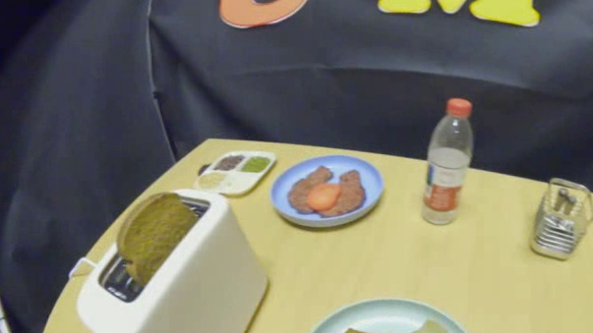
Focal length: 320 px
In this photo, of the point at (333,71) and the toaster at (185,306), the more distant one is the point at (333,71).
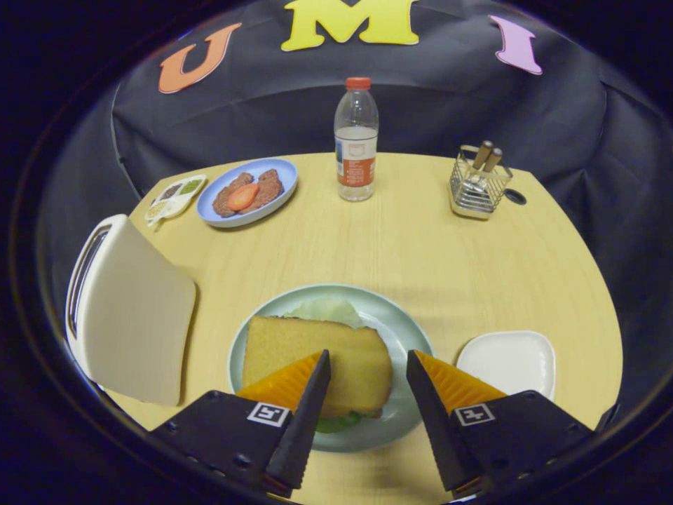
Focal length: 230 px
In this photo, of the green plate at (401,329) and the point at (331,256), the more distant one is the point at (331,256).
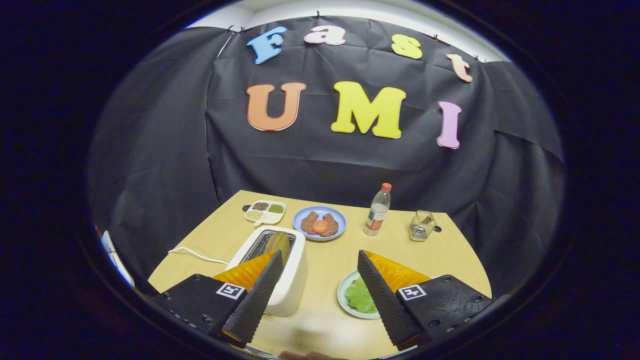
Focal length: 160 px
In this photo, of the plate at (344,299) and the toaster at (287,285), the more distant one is the plate.
